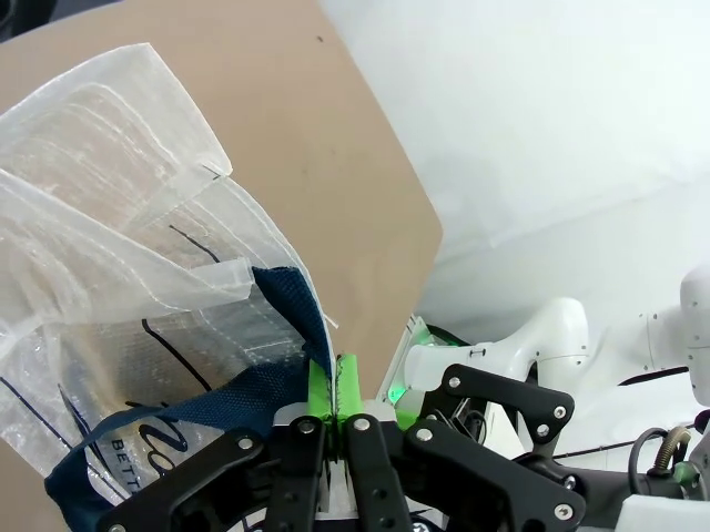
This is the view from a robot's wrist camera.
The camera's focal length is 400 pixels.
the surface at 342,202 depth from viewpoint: 54.9 cm
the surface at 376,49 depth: 113.4 cm
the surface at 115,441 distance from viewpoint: 25.5 cm
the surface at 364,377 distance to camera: 51.8 cm
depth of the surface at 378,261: 59.7 cm
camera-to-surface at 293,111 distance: 49.9 cm
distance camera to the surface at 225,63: 41.6 cm
